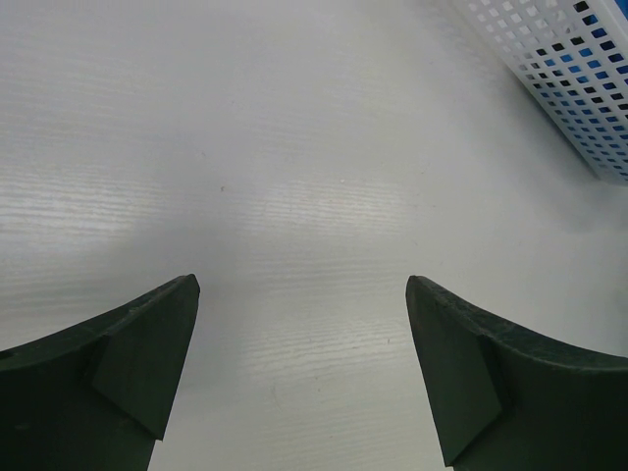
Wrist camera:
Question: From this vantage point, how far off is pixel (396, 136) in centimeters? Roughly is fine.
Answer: It's 28cm away.

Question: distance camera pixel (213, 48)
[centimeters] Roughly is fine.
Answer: About 23cm.

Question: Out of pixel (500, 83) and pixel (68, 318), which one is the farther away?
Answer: Pixel (500, 83) is the farther one.

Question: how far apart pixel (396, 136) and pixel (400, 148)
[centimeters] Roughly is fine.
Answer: Around 1cm.

